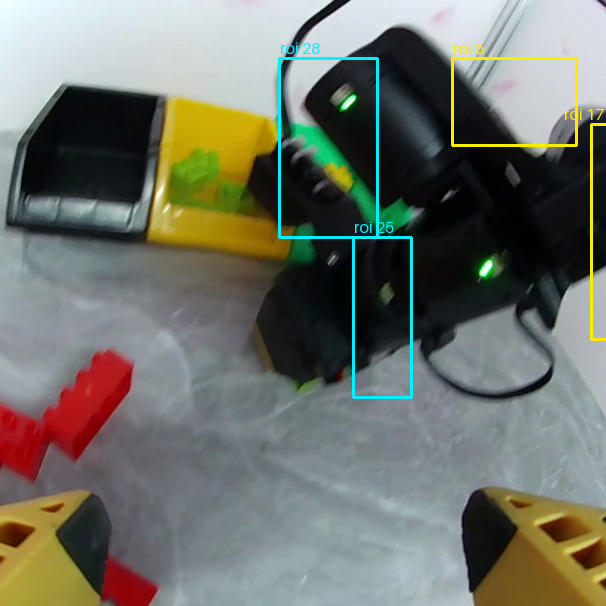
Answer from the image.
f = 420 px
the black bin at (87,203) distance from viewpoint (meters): 0.289
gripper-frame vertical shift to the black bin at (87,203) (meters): 0.026 up
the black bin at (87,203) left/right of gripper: left
